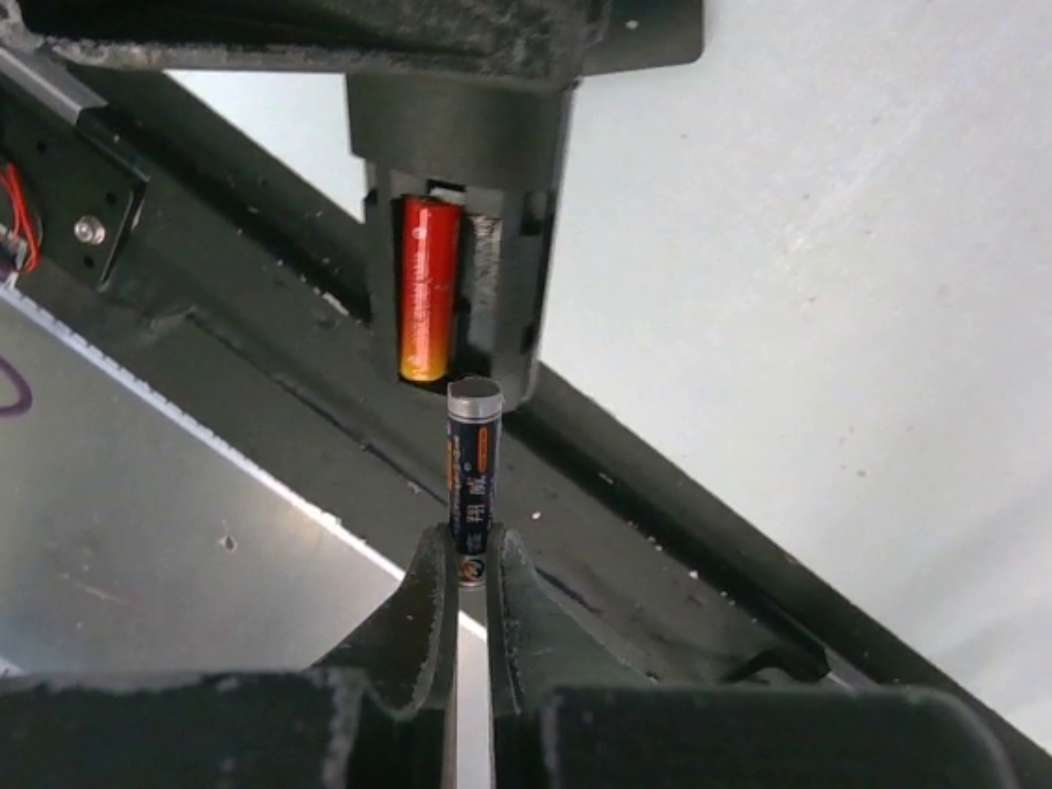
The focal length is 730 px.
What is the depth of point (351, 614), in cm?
47.7
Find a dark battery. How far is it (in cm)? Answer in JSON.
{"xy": [472, 476], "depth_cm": 13.4}
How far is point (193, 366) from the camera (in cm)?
40.3
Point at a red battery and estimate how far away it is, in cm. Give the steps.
Pixel: (422, 290)
Endpoints: (402, 289), (454, 292)
Size in the image = √((454 − 402)² + (292 − 289)²) = 52 px
True size ≈ 1.1 cm
Distance = focal length × true size / size in the image = 730 × 1.1 / 52 = 15.4 cm
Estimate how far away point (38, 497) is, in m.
0.495
